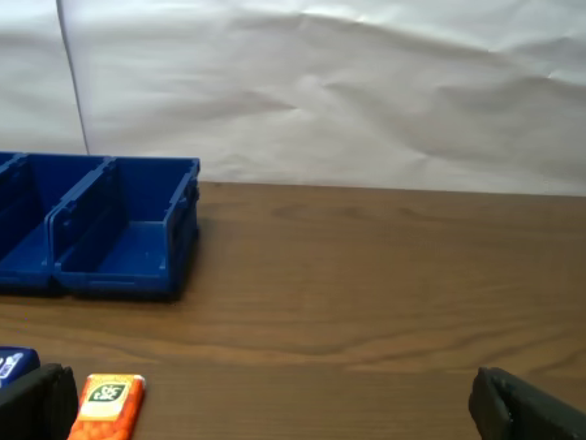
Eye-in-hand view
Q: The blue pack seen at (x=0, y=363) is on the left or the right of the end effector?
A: left
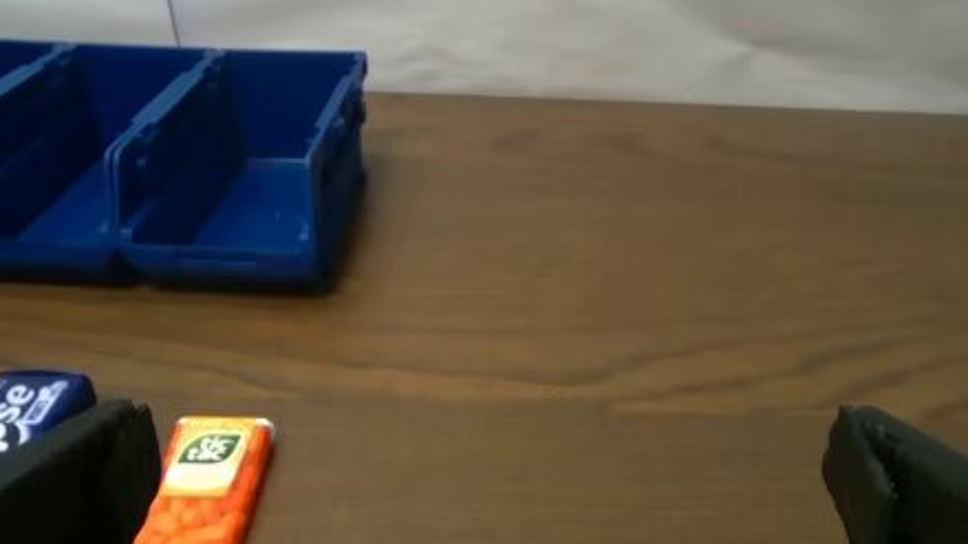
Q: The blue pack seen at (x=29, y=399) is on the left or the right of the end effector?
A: left
